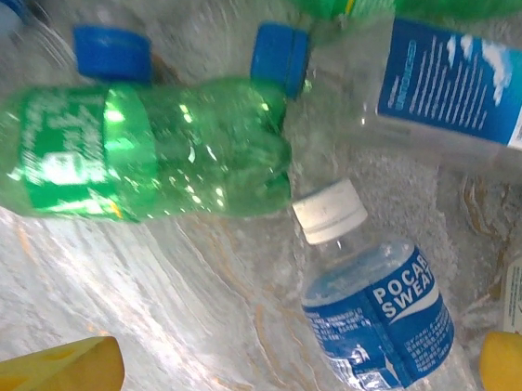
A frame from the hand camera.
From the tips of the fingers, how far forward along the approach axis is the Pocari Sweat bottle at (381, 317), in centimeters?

4.6cm

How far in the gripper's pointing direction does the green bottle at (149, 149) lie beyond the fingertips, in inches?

2.5in

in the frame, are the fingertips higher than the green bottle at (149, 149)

no

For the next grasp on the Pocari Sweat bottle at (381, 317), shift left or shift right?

right

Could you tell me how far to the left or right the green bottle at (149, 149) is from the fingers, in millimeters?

left 57mm

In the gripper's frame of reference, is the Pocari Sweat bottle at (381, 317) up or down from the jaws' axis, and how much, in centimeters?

down 2.8cm

